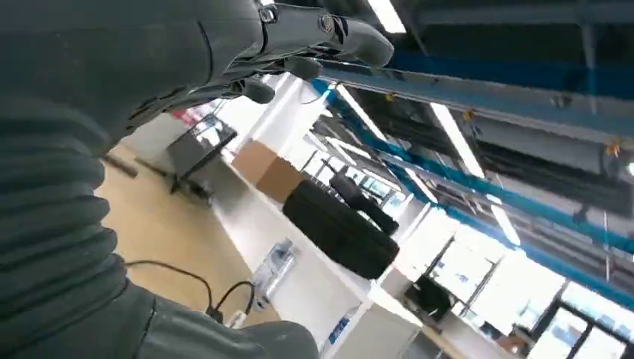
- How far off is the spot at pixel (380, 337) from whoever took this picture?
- Somewhere near 22.8 in.
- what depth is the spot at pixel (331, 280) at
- About 32.9 in from the camera.
